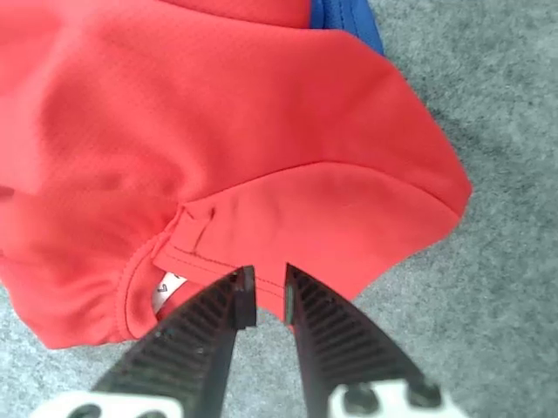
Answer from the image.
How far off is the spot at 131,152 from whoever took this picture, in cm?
Estimated at 10.9 cm.
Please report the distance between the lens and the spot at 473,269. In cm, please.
Somewhere near 20.3 cm.
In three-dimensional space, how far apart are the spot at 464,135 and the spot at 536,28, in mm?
About 55 mm.
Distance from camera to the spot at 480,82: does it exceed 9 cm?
yes
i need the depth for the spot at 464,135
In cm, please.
Depth: 18.4 cm.
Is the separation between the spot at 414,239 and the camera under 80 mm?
no
